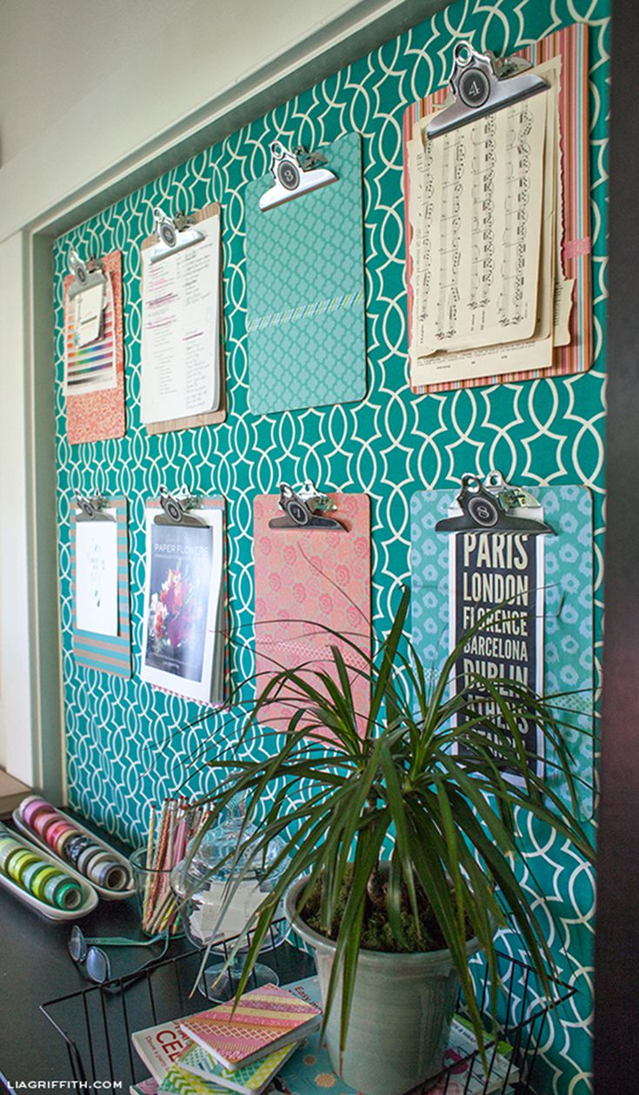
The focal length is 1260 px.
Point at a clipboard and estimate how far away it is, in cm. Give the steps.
Pixel: (570, 203)
Edges: (524, 377), (557, 33)
Span in the image = sqrt((557 - 524)^2 + (377 - 33)^2) = 346 px
Actual span ≈ 32.5 cm
Distance = focal length * actual span / span in the image = 1260 * 32.5 / 346 = 118.4 cm
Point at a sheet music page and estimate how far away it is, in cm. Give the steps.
Pixel: (546, 270)
Edges: (483, 376), (559, 57)
Span in the image = sqrt((559 - 483)^2 + (376 - 57)^2) = 328 px
Actual span ≈ 31.5 cm
Distance = focal length * actual span / span in the image = 1260 * 31.5 / 328 = 121.0 cm
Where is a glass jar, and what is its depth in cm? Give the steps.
Pixel: (221, 897)
Edges: (219, 998), (236, 796)
Span in the image = sqrt((236 - 219)^2 + (998 - 796)^2) = 203 px
Actual span ≈ 23.7 cm
Distance = focal length * actual span / span in the image = 1260 * 23.7 / 203 = 147.1 cm
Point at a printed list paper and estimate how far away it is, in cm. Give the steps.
Pixel: (182, 330)
Edges: (173, 417), (199, 223)
Span in the image = sqrt((199 - 173)^2 + (417 - 223)^2) = 196 px
Actual span ≈ 26.9 cm
Distance = focal length * actual span / span in the image = 1260 * 26.9 / 196 = 172.9 cm
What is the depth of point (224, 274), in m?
1.651
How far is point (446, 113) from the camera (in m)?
1.289
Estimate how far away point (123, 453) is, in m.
1.907
